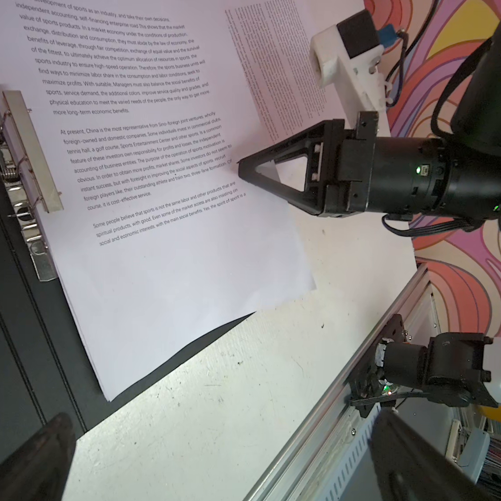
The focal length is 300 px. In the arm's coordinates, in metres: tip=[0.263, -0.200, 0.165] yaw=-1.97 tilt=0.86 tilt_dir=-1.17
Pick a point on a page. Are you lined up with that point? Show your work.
Page: pixel (177, 250)
Going straight down, the gripper lands at: (82, 358)
Gap right in the picture: about 0.077 m
Gap up in the picture: about 0.079 m
Picture right, in the arm's axes = (cos(yaw), sin(yaw)) = (cos(-1.97), sin(-1.97)) = (-0.389, -0.921)
Picture up, in the arm's axes = (-sin(yaw), cos(yaw)) = (0.921, -0.389)
Move = gap right * picture right + gap up * picture up = 0.077 * (-0.389, -0.921) + 0.079 * (0.921, -0.389) = (0.043, -0.102) m
New position = tip + move = (0.263, -0.200) + (0.043, -0.102) = (0.306, -0.302) m
Length of the move = sqrt(0.043^2 + (-0.102)^2) = 0.111 m
Lined up (within 0.02 m)? 0.111 >= 0.02, so no
